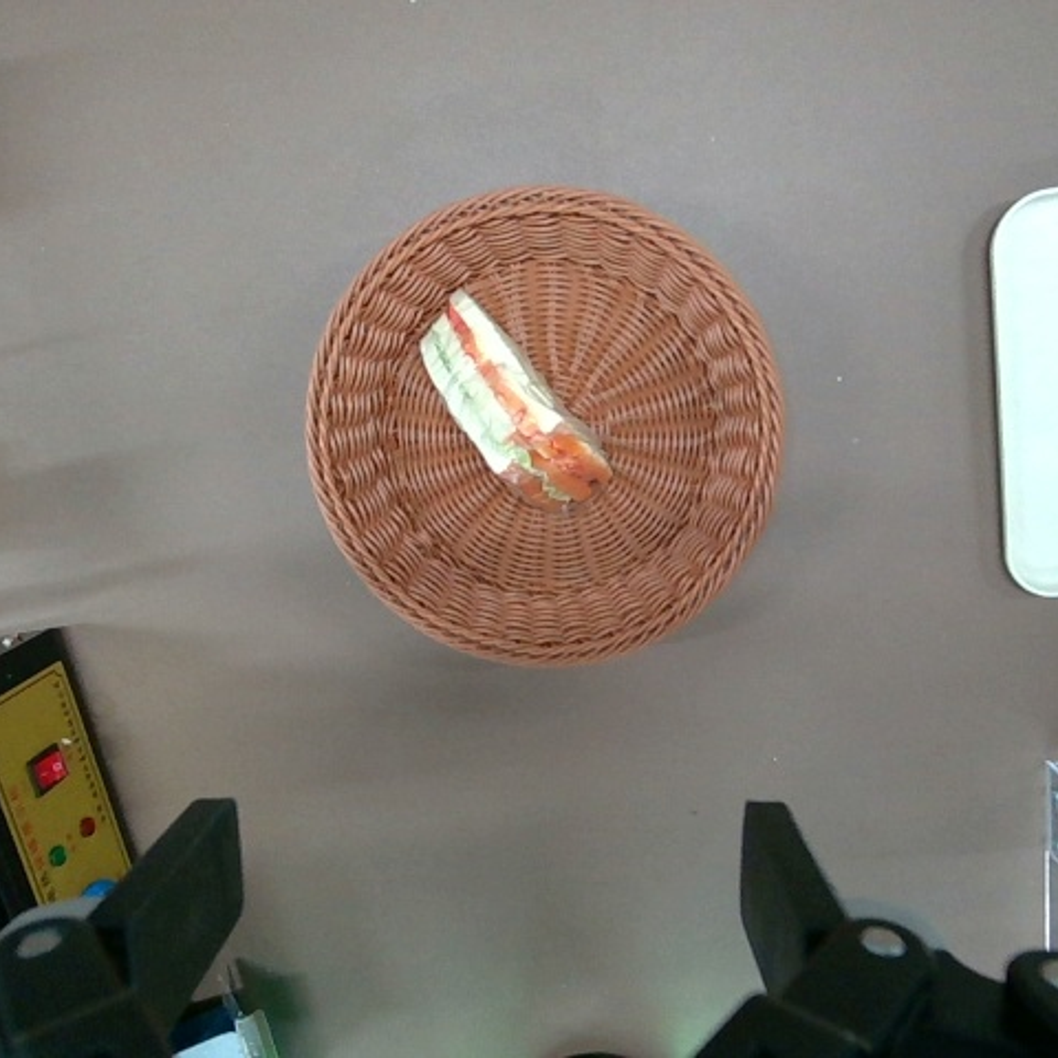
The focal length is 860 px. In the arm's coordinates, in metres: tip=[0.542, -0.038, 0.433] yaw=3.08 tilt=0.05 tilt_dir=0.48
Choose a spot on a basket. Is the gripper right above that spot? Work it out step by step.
Basket: at (708, 530)
Where the gripper would land: (566, 500)
Error right in the image ≈ 0.092 m
Error up in the image ≈ -0.017 m
Image right, in the arm's axes = (cos(yaw), sin(yaw)) = (cos(3.08), sin(3.08)) = (-0.998, 0.062)
Image up, in the arm's axes = (-sin(yaw), cos(yaw)) = (-0.062, -0.998)
Move = error right × image right + error up × image up = 0.092 × (-0.998, 0.062) + (-0.017) × (-0.062, -0.998) = (-0.091, 0.023) m
New position = tip + move = (0.542, -0.038) + (-0.091, 0.023) = (0.451, -0.015) m
Length of the move = √((-0.091)² + 0.023²) = 0.094 m
Lined up (within 0.02 m)? 0.094 ≥ 0.02, so no
